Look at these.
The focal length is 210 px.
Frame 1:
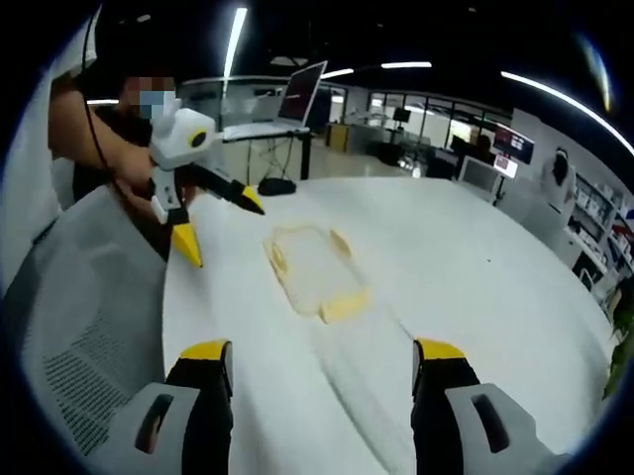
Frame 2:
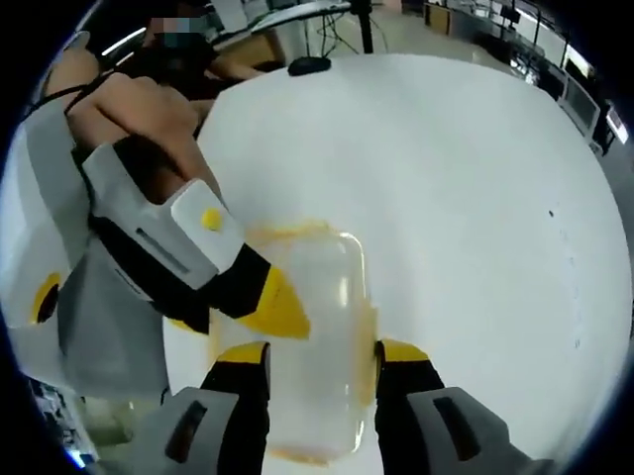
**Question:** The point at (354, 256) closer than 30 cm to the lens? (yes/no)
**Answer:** Yes.

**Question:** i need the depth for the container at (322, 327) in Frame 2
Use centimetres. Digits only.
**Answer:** 18.9

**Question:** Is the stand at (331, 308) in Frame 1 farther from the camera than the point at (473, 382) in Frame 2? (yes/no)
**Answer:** Yes.

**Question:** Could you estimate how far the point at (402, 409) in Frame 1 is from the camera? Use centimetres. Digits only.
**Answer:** 14.3

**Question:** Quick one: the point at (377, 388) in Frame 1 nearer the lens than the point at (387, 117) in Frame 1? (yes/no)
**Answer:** Yes.

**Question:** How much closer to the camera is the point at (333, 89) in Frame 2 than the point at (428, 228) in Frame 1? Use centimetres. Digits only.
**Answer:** 13.7

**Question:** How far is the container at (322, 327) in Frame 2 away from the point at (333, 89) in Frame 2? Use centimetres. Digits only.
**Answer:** 38.3

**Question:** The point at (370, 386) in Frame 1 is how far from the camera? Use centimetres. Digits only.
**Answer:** 16.6

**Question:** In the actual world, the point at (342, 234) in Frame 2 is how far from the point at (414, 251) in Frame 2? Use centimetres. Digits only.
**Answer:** 7.7

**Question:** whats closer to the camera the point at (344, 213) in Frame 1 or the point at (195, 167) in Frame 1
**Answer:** point at (195, 167) in Frame 1

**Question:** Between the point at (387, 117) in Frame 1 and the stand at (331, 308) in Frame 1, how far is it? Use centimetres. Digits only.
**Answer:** 543.8

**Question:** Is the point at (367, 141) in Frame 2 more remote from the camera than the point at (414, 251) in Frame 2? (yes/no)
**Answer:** Yes.

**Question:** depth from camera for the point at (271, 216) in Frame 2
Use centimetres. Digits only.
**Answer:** 24.0

